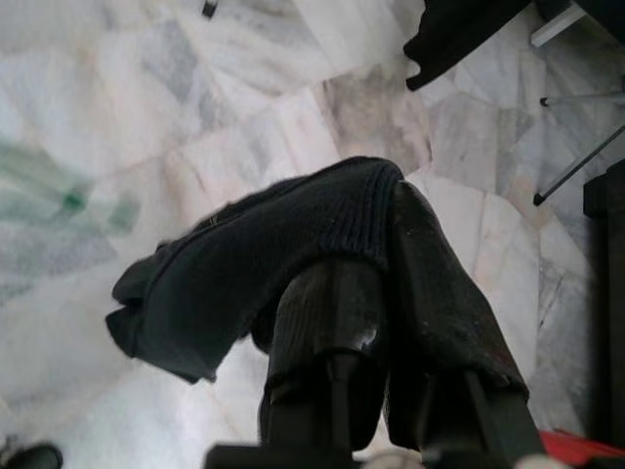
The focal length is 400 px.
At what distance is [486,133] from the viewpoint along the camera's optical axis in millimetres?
1206

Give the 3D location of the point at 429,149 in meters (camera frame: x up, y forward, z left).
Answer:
(0.226, 1.085, -0.319)

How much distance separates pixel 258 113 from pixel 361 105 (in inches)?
11.30

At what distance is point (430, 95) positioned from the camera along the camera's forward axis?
1.141 metres

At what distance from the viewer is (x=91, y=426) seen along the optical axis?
64.5 cm

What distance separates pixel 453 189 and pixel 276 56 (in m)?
0.580

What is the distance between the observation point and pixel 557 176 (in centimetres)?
130.7

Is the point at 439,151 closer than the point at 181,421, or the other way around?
the point at 181,421

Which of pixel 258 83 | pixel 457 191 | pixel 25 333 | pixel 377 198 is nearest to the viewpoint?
pixel 377 198

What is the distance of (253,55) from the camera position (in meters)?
0.922

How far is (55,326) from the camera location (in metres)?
0.656

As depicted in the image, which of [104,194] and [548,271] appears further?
[548,271]

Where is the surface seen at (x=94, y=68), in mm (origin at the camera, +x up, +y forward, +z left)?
(318, 771, 428)

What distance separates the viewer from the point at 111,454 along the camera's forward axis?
648 millimetres

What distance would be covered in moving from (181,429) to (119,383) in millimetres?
135

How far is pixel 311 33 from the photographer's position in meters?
1.009

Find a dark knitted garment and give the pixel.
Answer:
(244, 274)
